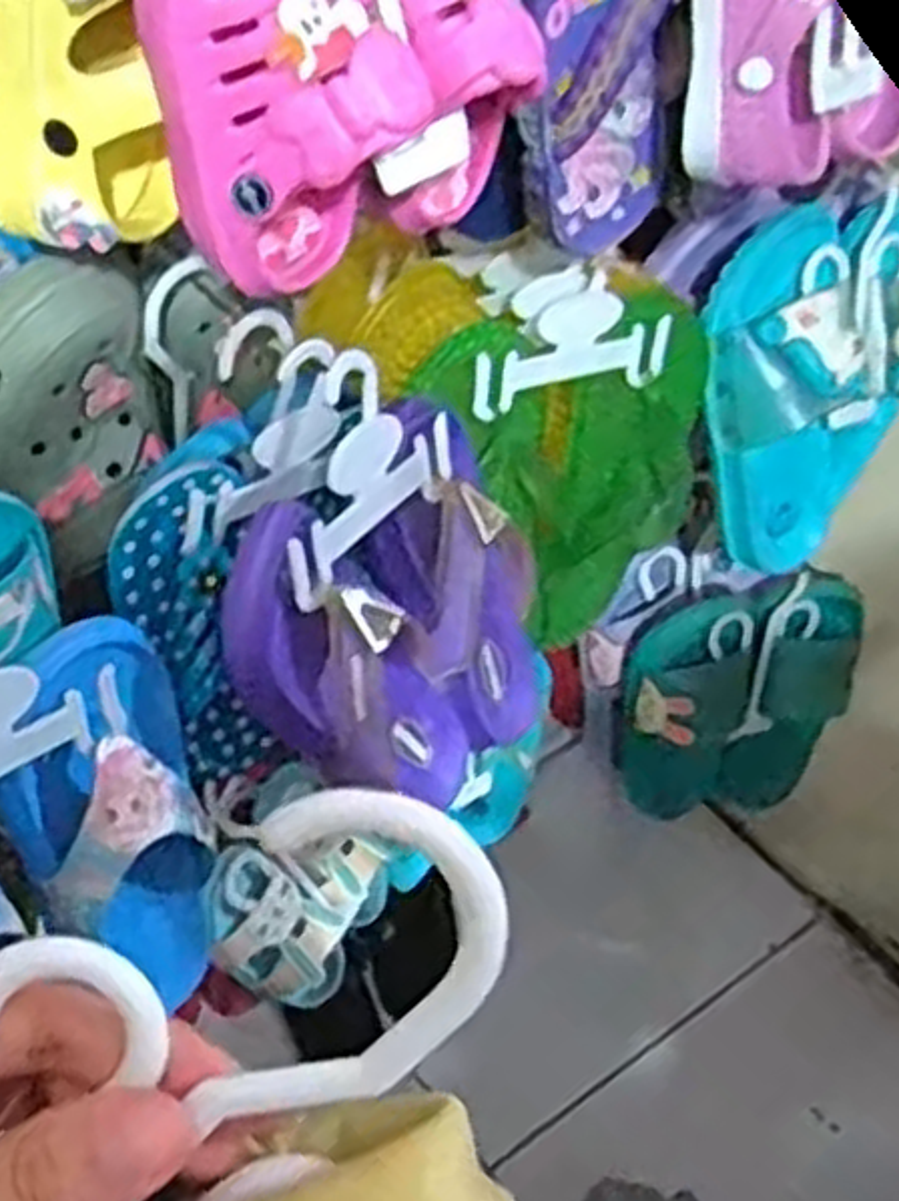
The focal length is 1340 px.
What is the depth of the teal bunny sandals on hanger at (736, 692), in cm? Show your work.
Endpoints: (617, 688), (852, 688)
Real size ~ 17.1 cm
Size in the image = 852 - 617 = 235 px
Depth = focal length * real size / size in the image = 1340 * 17.1 / 235 = 97.5 cm
